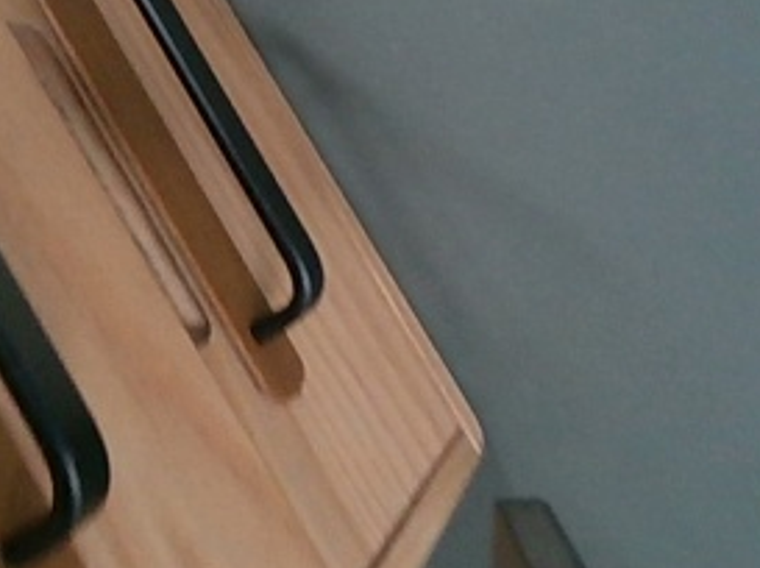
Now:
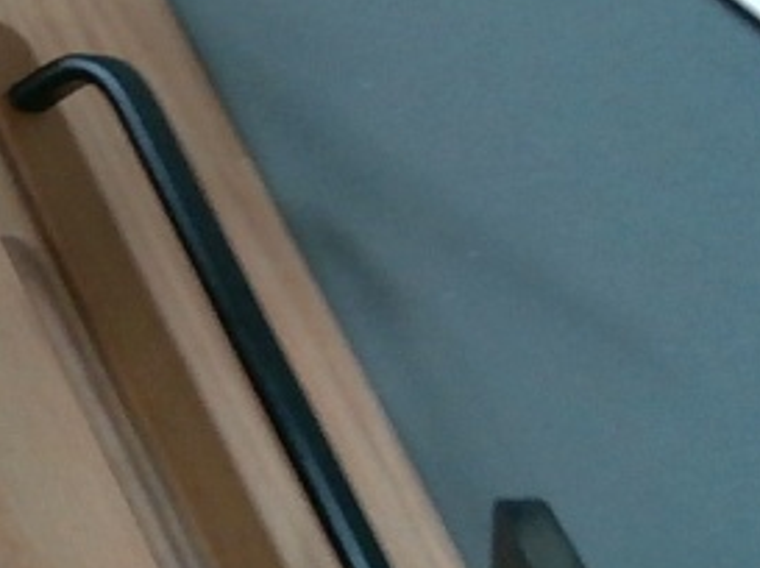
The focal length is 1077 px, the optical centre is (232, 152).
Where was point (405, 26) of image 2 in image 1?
out of view
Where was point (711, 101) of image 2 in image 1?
out of view
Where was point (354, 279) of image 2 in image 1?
[304, 74]
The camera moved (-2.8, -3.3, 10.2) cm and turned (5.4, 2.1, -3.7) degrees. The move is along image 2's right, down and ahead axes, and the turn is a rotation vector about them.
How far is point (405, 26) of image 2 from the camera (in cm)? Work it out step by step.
In image 1: out of view, so can't triangulate
Depth ≈ 36.8 cm
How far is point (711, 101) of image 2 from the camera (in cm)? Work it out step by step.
In image 1: out of view, so can't triangulate
Depth ≈ 33.2 cm
